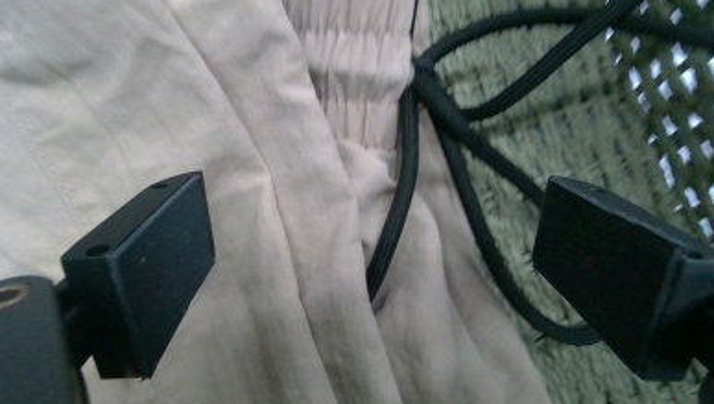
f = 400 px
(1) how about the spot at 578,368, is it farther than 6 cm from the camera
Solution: Yes
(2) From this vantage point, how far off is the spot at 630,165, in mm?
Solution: It's roughly 149 mm from the lens.
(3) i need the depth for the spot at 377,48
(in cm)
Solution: 11.2 cm, roughly.
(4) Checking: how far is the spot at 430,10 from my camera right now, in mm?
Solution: 155 mm, roughly.
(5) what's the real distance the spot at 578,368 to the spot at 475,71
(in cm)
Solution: About 11.1 cm.
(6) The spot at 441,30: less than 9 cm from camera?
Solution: No
